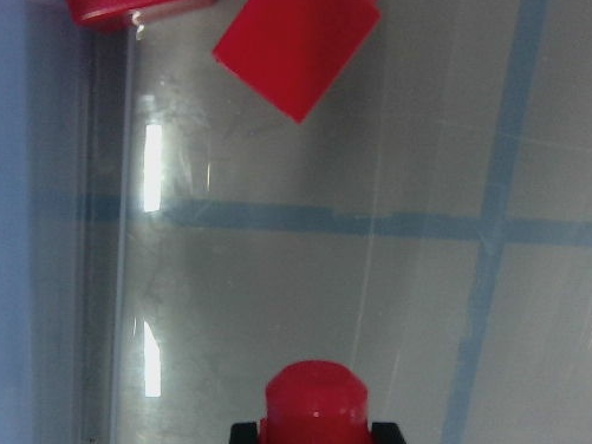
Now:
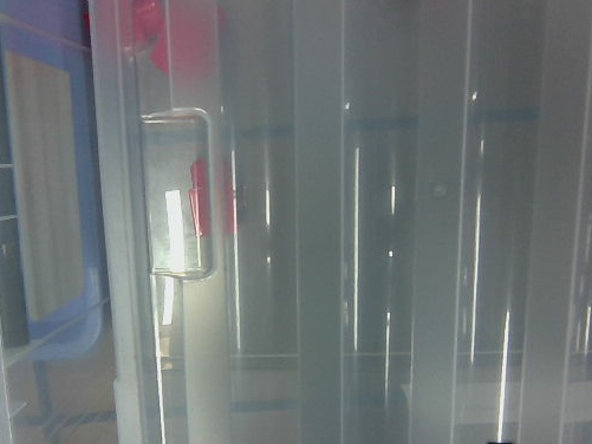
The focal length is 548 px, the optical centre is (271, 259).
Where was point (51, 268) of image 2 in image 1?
out of view
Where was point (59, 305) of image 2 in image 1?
out of view
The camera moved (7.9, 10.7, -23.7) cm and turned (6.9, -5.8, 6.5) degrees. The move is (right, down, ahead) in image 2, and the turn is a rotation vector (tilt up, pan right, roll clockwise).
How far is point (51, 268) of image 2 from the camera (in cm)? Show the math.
Match in image 1: out of view, so can't triangulate
Depth by eye ≈ 33.9 cm
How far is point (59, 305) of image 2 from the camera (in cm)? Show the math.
Match in image 1: out of view, so can't triangulate
Depth by eye ≈ 35.0 cm
